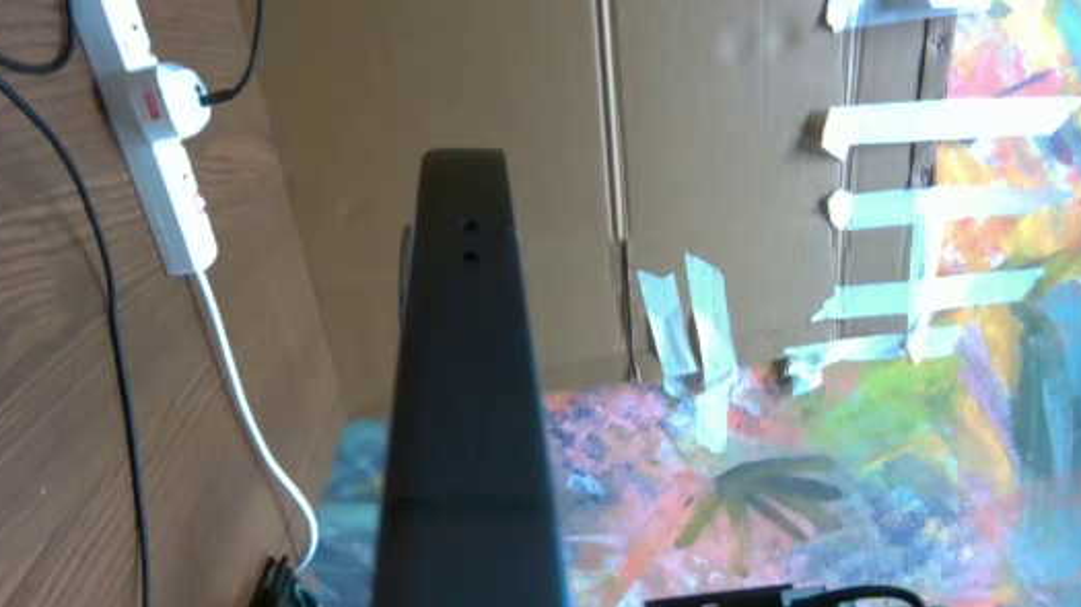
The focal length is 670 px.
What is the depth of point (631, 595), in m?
1.20
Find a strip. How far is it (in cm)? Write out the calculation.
Pixel: (954, 120)
Endpoints: (823, 135), (1075, 110)
Apparent span = sqrt((1075 - 823)^2 + (135 - 110)^2) = 253 px
Actual span: about 33.2 cm
Depth = focal length * actual span / apparent span = 670 * 33.2 / 253 = 87.9 cm
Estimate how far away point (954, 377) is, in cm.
102.6
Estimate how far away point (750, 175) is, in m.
0.89
